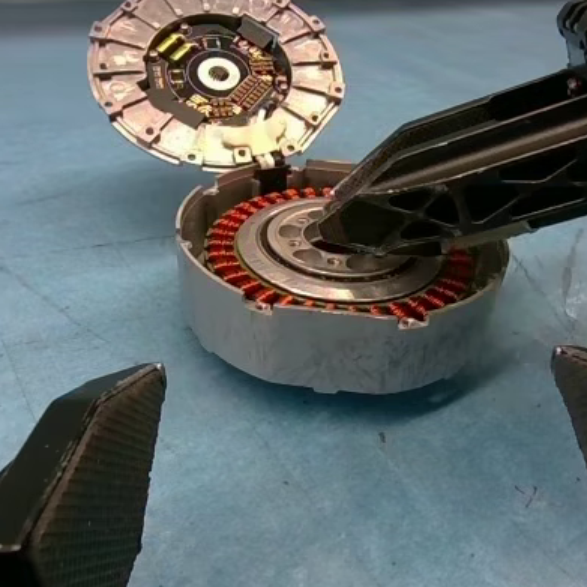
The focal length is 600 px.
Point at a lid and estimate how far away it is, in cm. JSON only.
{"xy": [215, 72], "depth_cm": 21.5}
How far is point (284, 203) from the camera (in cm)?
19.3
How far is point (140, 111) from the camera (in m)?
0.202
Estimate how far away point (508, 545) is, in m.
0.132
